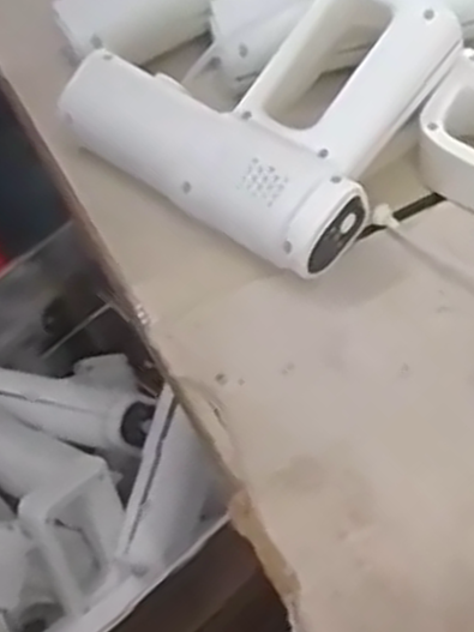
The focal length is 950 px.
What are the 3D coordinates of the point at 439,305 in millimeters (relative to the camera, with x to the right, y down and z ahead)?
(123, -7, 570)

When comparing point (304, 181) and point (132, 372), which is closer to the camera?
point (304, 181)

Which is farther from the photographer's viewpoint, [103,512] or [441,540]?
[103,512]

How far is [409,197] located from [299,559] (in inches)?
9.98

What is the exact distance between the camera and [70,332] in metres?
1.197

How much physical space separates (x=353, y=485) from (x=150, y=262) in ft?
0.664

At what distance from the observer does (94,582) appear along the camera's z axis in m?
0.915

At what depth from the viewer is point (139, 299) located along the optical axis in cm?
60.8

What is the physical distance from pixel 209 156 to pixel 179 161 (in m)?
0.021

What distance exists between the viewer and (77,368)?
114.1cm

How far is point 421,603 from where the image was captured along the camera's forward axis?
481 millimetres

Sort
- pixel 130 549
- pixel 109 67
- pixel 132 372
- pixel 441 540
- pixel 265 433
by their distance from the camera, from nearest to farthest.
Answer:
pixel 441 540
pixel 265 433
pixel 109 67
pixel 130 549
pixel 132 372

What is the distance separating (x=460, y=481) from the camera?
20.11 inches

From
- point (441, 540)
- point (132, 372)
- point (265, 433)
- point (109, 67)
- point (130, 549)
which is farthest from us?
point (132, 372)

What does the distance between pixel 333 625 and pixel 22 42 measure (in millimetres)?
495

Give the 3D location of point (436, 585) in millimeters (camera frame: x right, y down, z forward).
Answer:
(102, 138, 484)

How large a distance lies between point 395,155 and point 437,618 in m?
0.303

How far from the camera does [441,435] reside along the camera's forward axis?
52.6 cm

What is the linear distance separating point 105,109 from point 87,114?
0.041 ft

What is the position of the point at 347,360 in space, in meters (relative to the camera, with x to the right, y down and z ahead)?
(0.066, 0.026, 0.564)

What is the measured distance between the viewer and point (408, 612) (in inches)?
18.90

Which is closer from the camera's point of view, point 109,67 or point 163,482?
point 109,67

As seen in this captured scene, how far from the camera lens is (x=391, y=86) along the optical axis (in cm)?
57.6
